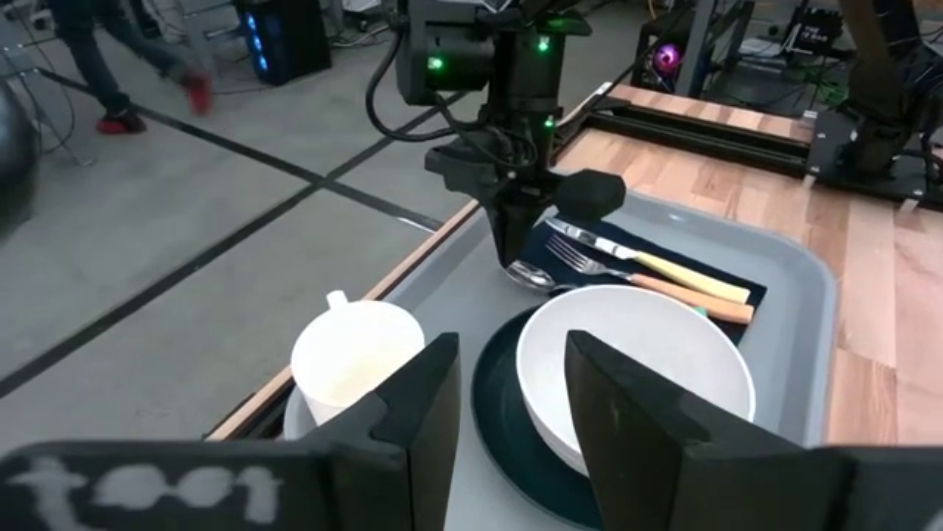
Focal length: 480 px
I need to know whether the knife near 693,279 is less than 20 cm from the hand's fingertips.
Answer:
nope
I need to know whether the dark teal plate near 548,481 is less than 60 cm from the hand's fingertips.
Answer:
yep
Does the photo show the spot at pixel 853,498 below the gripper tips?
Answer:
yep
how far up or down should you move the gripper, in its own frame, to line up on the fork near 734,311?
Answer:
down by 12.6 cm
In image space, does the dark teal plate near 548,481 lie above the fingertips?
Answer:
nope
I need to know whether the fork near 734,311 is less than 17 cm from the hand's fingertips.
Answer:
nope
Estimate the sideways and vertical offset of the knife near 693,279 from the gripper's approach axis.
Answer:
right by 20.0 cm, down by 11.0 cm
